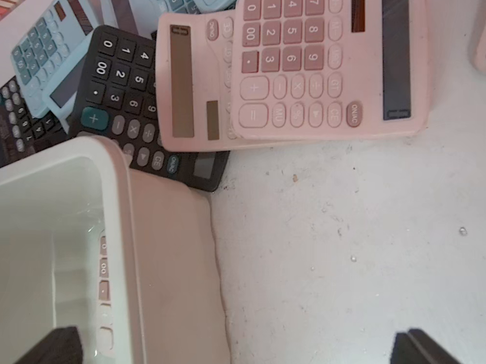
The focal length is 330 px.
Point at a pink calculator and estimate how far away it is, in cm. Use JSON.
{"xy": [331, 57], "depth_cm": 25.5}
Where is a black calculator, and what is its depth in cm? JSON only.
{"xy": [114, 111], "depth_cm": 30.6}
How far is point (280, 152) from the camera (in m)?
0.299
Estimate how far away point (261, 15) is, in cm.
27.5
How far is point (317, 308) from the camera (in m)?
0.267
